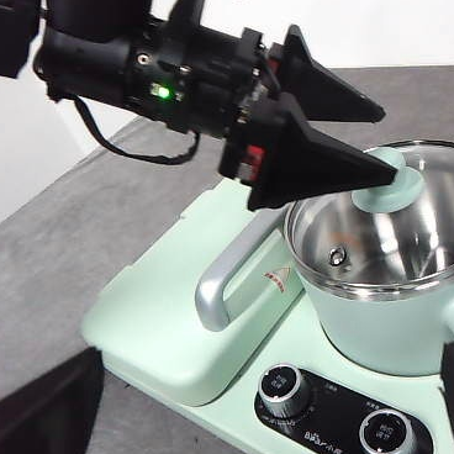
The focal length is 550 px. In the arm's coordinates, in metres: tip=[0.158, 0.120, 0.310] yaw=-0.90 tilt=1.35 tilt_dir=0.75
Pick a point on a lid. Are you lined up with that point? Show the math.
Lid: pixel (367, 263)
Spot straight below the gripper: below the picture
Error right in the picture ~ 0.013 m
Error up in the picture ~ 0.207 m
Picture right, in the arm's axes = (cos(yaw), sin(yaw)) = (cos(-0.90), sin(-0.90)) = (0.622, -0.783)
Picture up, in the arm's axes = (-sin(yaw), cos(yaw)) = (0.783, 0.622)
Move = error right * picture right + error up * picture up = 0.013 * (0.622, -0.783) + 0.207 * (0.783, 0.622) = (0.170, 0.119) m
Target = tip + move = (0.158, 0.120) + (0.170, 0.119) = (0.328, 0.239) m
Distance to move = sqrt(0.170**2 + 0.119**2) = 0.208 m
Lined up (within 0.02 m)? 0.208 >= 0.02, so no
